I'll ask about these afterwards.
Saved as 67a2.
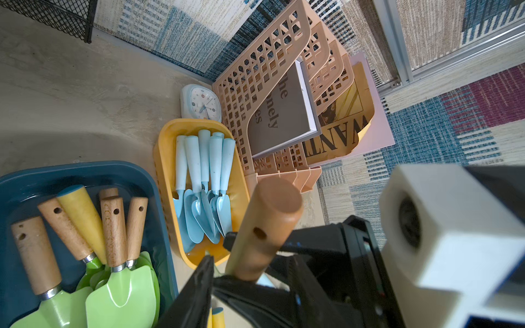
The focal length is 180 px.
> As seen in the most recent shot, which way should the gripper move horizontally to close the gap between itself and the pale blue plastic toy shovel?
Left
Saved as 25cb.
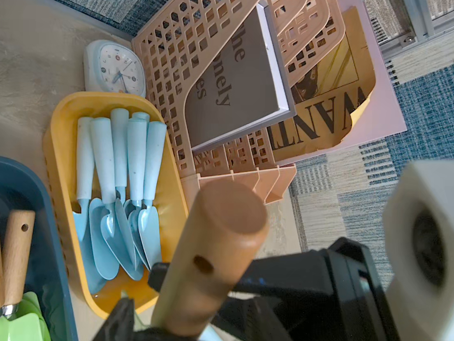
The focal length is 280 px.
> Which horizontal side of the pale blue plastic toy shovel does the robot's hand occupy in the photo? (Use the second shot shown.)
Right
